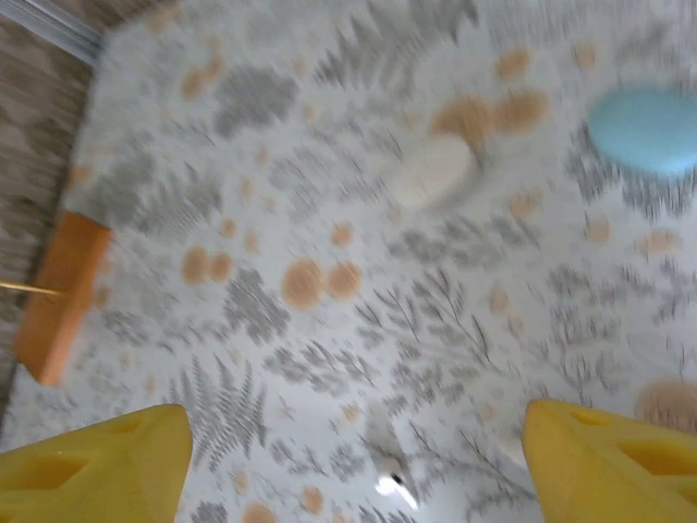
Depth to the pale-blue case at x=649, y=130, please.
Options: 45 cm | 5 cm | 22 cm | 11 cm
-> 22 cm
how long the closed white case at x=433, y=170 is?
Options: 16 cm | 6 cm | 10 cm
-> 6 cm
how far away is the closed white case at x=433, y=170 from the camera in this shot
Options: 13 cm | 6 cm | 3 cm | 28 cm
-> 28 cm
